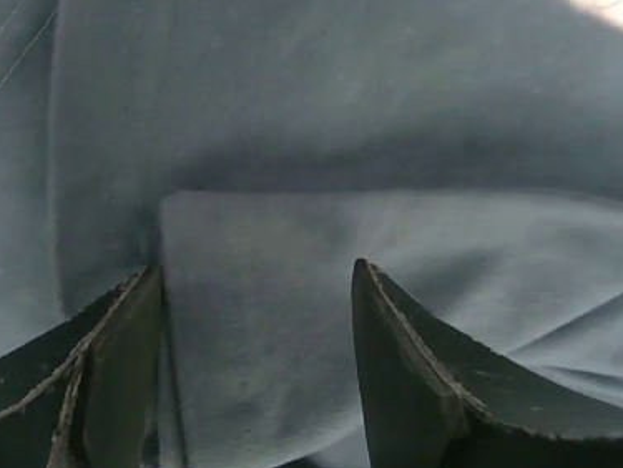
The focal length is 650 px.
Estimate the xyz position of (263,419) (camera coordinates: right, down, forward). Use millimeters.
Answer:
(-11, 42, 150)

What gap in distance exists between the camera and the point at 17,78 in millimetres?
129

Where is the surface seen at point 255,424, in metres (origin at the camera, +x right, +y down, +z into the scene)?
(-0.013, 0.043, 0.150)

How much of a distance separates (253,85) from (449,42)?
47 millimetres

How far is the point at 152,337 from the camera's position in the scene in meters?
0.14

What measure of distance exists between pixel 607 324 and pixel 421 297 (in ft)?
0.20

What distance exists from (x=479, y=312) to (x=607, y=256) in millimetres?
38

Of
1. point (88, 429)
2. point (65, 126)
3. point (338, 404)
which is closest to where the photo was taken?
point (88, 429)

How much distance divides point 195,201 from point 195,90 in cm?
2.4

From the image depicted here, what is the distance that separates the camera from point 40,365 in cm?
8.8

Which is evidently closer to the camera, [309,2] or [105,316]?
[105,316]

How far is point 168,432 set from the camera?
0.14 meters

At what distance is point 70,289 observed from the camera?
147mm

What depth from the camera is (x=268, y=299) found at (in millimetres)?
150

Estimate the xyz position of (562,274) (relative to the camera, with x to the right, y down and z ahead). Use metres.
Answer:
(0.066, 0.011, 0.178)

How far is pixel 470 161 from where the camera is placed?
0.551 feet

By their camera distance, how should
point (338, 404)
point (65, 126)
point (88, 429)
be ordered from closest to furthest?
point (88, 429) < point (65, 126) < point (338, 404)

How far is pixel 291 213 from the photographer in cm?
15.0

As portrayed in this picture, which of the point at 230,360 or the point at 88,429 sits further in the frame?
the point at 230,360

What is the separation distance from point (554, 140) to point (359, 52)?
0.06m

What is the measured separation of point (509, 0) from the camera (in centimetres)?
15.2

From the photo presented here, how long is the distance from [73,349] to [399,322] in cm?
5.2

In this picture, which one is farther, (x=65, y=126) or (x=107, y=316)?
(x=65, y=126)
